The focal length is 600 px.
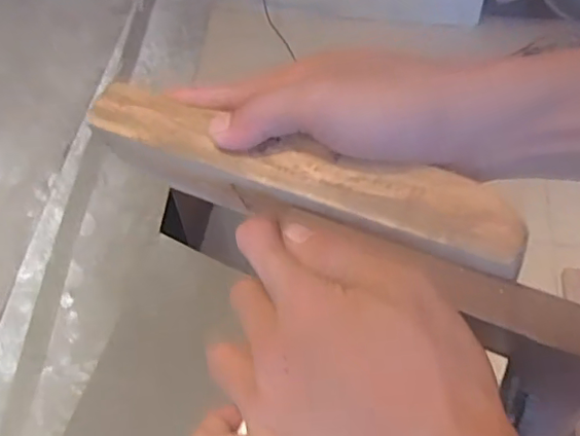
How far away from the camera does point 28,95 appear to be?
0.931m

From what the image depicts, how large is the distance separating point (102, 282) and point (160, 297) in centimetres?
7.6

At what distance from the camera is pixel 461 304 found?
0.250m

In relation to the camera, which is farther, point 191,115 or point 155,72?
point 155,72

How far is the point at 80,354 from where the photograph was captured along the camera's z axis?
0.707 m

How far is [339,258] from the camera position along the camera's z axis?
0.824ft

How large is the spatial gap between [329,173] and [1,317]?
625 mm

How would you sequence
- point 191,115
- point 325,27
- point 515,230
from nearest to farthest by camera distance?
point 515,230 → point 191,115 → point 325,27

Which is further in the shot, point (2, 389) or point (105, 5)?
point (105, 5)

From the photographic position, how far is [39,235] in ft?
2.594

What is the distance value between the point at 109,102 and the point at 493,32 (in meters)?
1.497

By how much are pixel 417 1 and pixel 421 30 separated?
0.081m

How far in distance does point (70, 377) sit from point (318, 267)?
1.790 ft

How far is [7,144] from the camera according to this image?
34.72 inches

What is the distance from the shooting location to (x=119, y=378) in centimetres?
70.1

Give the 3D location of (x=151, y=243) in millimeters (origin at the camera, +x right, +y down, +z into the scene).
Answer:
(-175, 32, 755)

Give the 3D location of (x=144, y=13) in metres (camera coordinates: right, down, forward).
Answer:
(-0.244, -0.342, 1.000)

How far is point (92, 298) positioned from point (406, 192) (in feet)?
1.872

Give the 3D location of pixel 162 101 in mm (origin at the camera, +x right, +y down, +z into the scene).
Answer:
(-68, -63, 321)

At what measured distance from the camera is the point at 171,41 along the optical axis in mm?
933

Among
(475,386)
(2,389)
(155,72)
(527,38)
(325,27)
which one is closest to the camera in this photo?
(475,386)

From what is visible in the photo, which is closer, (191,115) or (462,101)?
(462,101)

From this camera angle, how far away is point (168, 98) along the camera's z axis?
32.1 centimetres
